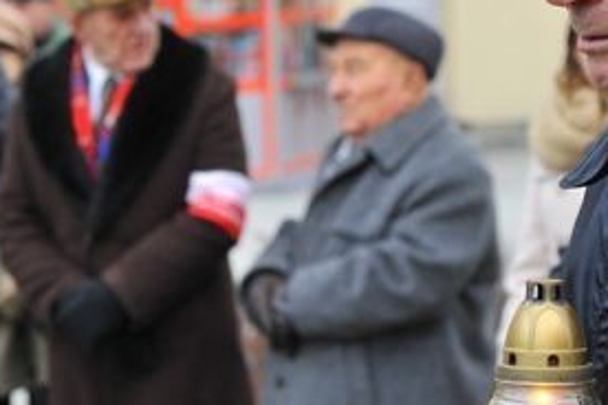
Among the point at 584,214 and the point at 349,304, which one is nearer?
the point at 584,214

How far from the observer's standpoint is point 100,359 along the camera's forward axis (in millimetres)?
8787

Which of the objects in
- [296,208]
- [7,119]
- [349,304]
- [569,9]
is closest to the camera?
[569,9]

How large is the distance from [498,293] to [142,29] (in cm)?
122

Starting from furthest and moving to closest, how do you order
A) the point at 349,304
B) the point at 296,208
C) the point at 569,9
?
the point at 296,208 > the point at 349,304 > the point at 569,9

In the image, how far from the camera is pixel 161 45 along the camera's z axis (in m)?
8.87

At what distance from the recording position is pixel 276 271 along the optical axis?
28.0 feet

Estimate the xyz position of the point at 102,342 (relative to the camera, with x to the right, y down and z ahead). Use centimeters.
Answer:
(-50, 35, 870)

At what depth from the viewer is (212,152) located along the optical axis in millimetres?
8777

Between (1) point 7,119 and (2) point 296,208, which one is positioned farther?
(2) point 296,208

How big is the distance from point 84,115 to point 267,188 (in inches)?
866

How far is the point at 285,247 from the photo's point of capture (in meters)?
8.64

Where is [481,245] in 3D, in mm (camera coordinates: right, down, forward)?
(424, 103, 8352)

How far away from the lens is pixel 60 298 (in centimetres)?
859

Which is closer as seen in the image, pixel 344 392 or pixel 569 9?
pixel 569 9

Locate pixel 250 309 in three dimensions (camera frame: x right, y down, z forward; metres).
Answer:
(-0.13, 0.26, 8.44)

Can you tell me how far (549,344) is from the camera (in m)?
3.28

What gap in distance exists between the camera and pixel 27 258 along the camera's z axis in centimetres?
886

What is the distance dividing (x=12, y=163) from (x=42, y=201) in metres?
0.17

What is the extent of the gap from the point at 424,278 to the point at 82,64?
138 cm

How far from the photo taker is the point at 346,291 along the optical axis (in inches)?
317

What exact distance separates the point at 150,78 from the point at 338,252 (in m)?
0.79

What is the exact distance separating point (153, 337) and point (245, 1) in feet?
73.6
